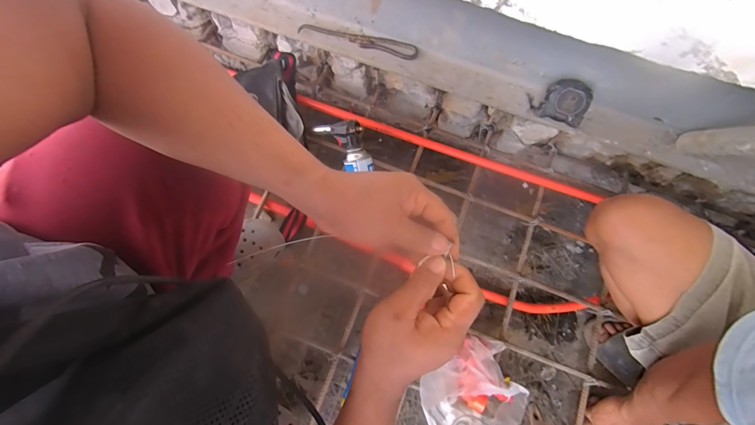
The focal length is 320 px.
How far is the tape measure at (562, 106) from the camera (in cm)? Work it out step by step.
Endpoints: (575, 79), (559, 121)
Actual size ≈ 9.1 cm
Apparent size = √((575 - 559)² + (121 - 79)²) = 45 px
Depth = focal length · actual size / apparent size = 320 · 9.1 / 45 = 64.7 cm
